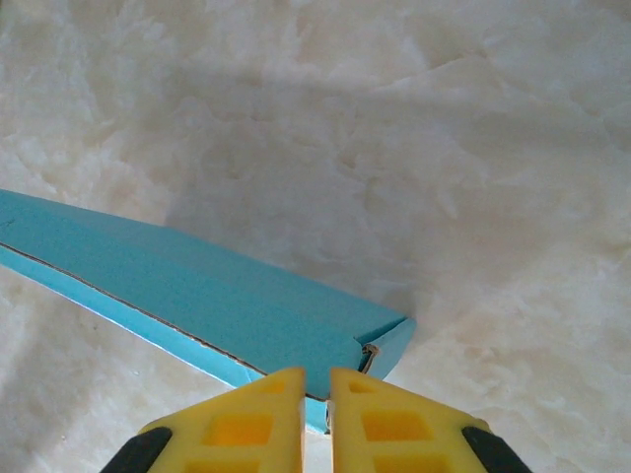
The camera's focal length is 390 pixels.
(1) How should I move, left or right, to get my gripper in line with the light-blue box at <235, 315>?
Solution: left
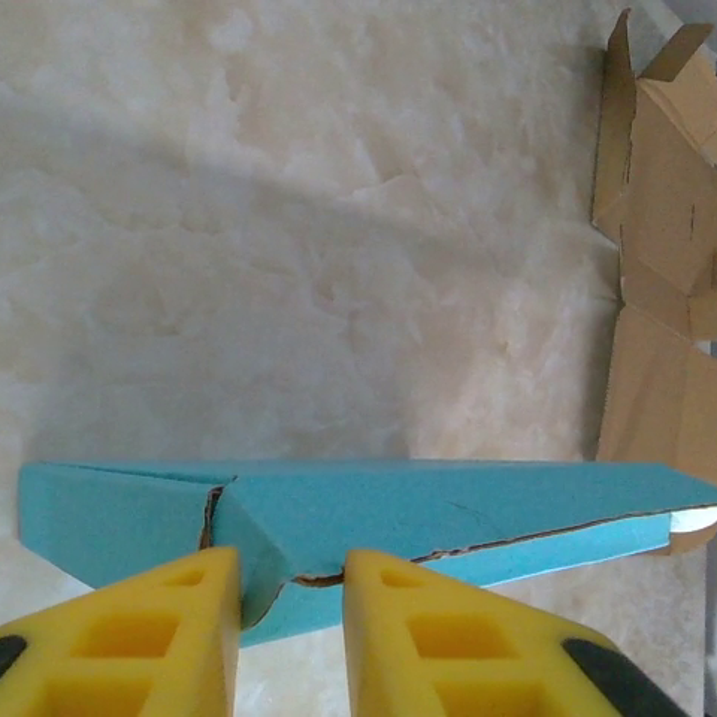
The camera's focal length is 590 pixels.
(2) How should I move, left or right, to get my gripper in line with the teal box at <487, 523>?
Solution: right
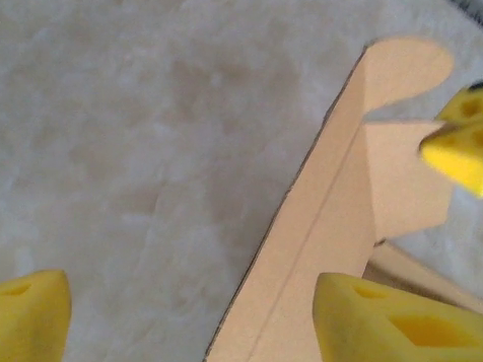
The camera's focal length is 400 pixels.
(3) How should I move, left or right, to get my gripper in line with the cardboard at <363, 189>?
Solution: right
